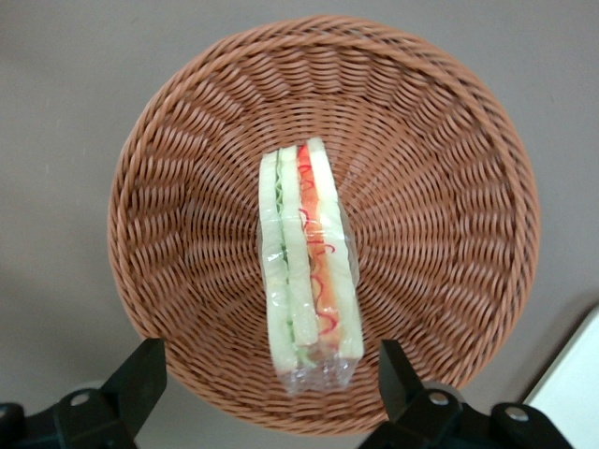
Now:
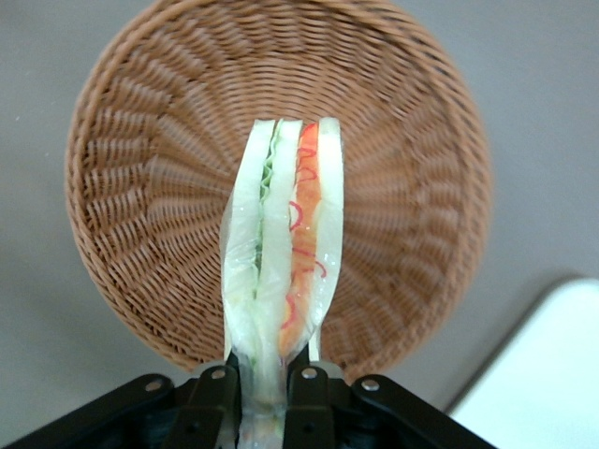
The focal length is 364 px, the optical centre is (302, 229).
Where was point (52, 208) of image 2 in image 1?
[84, 256]
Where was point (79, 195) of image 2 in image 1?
[122, 246]
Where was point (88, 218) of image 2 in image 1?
[131, 268]
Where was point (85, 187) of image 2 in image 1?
[129, 237]
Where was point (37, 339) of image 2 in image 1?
[69, 390]
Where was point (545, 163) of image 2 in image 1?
[577, 186]
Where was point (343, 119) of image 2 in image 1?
[384, 155]
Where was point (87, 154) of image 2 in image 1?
[130, 205]
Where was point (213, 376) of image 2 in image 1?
on the gripper
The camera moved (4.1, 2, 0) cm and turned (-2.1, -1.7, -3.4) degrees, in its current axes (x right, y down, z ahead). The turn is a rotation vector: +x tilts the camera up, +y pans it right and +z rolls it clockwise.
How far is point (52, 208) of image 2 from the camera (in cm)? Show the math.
In image 1: (84, 256)
Lens distortion: small
With the camera's turn undone = (84, 256) rotated by (2.1, 1.7, 3.4) degrees = (98, 230)
Parallax in x = 98 - 52 = 46 px
Pixels from centre = 98 - 302 = -204 px
Depth = (focal length × move right - pixels from centre × move ahead) / parallax = (364 × 4.1 - (-204) × 0) / 46 = (1492.4 - 0) / 46 = 1492.4 / 46 = 32.4 cm
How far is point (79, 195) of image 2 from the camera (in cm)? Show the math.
In image 1: (122, 246)
Lens distortion: small
With the camera's turn undone = (122, 246) rotated by (2.1, 1.7, 3.4) degrees = (135, 222)
Parallax in x = 135 - 79 = 56 px
Pixels from centre = 135 - 302 = -167 px
Depth = (focal length × move right - pixels from centre × move ahead) / parallax = (364 × 4.1 - (-167) × 0) / 56 = (1492.4 - 0) / 56 = 1492.4 / 56 = 26.7 cm
